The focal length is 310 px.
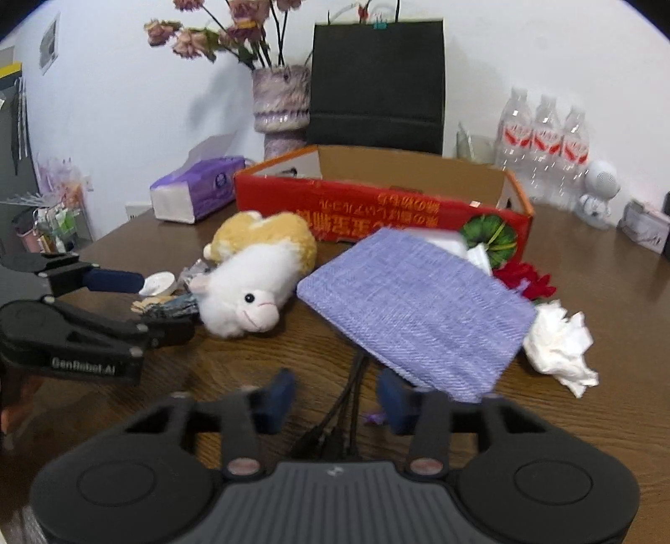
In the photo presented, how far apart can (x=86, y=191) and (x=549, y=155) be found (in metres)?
1.943

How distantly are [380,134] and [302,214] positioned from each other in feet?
0.984

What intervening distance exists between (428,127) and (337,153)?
0.167 m

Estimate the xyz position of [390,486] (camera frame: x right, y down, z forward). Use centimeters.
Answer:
(1.0, 3.4, 5.0)

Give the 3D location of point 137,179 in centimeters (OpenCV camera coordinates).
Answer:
(-79.1, -48.9, 98.8)

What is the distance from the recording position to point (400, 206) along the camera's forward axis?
0.915 ft

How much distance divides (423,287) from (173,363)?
7.14 inches

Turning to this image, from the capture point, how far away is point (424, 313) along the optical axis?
18.2 cm

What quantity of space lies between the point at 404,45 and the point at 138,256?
54.1 cm

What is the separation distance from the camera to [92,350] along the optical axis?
0.116m

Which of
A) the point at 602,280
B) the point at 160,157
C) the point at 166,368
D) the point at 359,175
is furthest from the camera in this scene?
the point at 160,157

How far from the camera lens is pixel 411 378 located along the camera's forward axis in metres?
0.169

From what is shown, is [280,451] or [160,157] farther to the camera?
[160,157]

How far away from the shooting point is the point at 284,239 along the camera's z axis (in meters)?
0.232

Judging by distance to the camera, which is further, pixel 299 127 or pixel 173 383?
pixel 299 127

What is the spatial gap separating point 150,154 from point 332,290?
3.600ft

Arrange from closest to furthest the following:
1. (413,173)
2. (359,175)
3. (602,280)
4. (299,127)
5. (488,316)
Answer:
(488,316) < (602,280) < (413,173) < (359,175) < (299,127)

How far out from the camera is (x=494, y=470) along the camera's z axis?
5.0 cm

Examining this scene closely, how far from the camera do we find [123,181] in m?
1.030

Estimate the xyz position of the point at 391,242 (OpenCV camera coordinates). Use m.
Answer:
(0.041, -0.044, 0.230)

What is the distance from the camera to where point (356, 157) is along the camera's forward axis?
1.602ft

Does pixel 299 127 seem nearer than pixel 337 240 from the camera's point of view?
No

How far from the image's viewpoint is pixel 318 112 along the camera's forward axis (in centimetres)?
52.2
